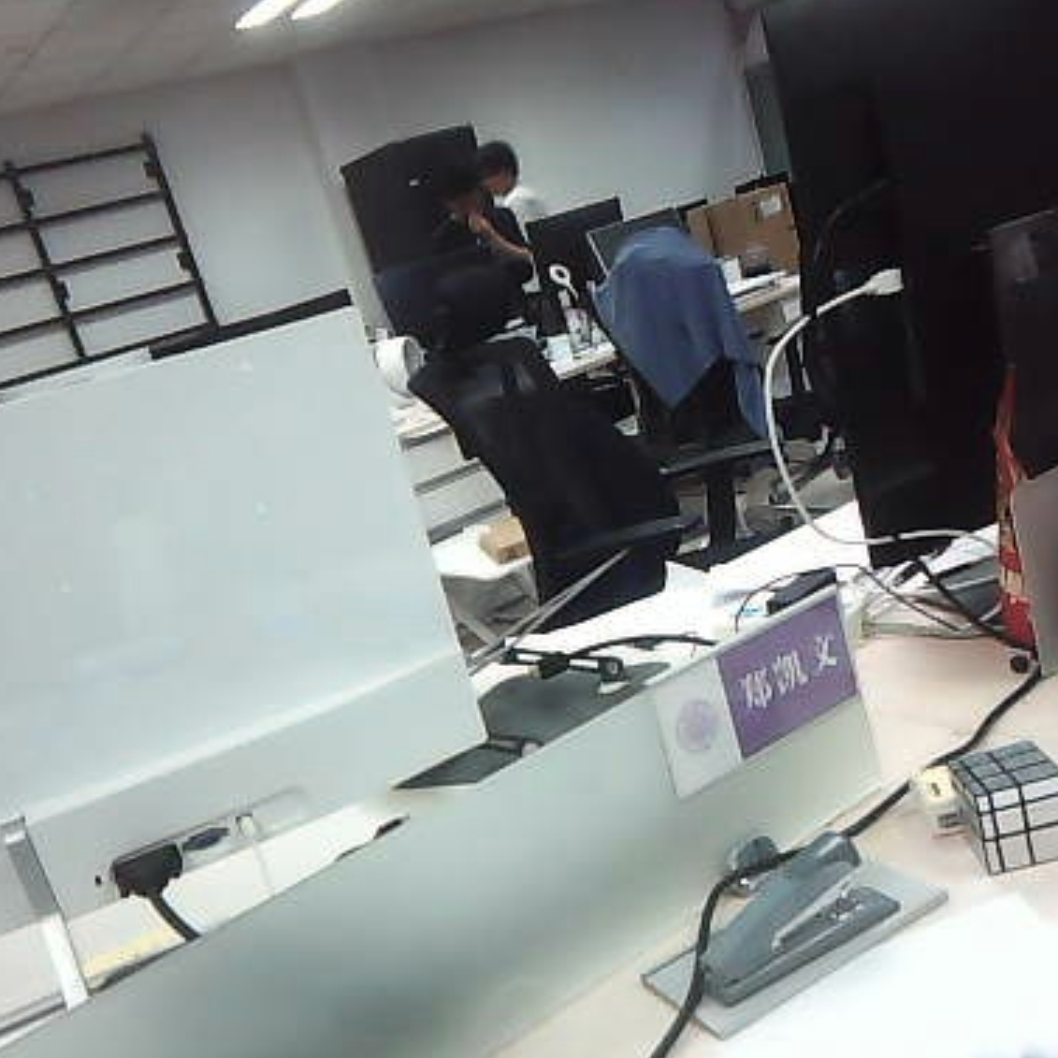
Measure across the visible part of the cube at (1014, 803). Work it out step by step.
True span ≈ 7.9 cm
Endpoints: (1000, 747), (1030, 866)
Apparent span = √((1030 − 1000)² + (866 − 747)²) = 123 px
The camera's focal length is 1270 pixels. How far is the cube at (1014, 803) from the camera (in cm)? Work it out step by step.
Depth = focal length × true span ÷ apparent span = 1270 × 7.9 ÷ 123 = 81.6 cm
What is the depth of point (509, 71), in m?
6.591
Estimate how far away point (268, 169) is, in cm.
712.5
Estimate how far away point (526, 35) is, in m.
6.525
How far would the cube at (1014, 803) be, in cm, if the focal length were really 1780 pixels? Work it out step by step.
Depth = focal length × true span ÷ apparent span = 1780 × 7.9 ÷ 123 = 114.3 cm
